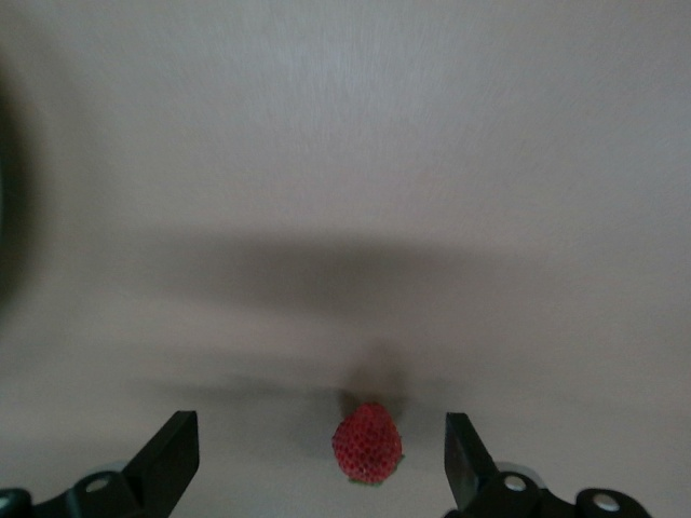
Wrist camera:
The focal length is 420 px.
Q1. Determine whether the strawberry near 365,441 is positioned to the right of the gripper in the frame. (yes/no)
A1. yes

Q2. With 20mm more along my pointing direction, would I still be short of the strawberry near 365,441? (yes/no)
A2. no

